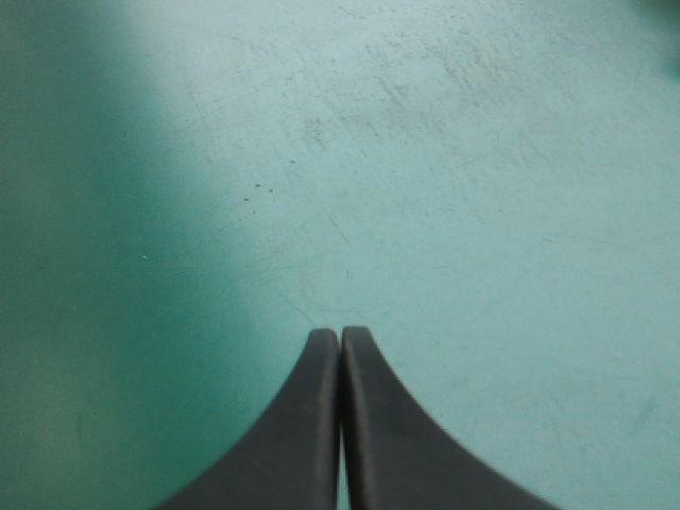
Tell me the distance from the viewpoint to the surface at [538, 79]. The camera is 37.7 cm from the surface at [538, 79].
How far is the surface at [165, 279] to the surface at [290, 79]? About 19.2 cm apart.
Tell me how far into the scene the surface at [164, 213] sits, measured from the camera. It's 33.0 cm away.
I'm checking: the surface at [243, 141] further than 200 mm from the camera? Yes.
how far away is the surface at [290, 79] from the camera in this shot The surface at [290, 79] sits about 40.7 cm away.
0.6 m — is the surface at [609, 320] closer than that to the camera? Yes.
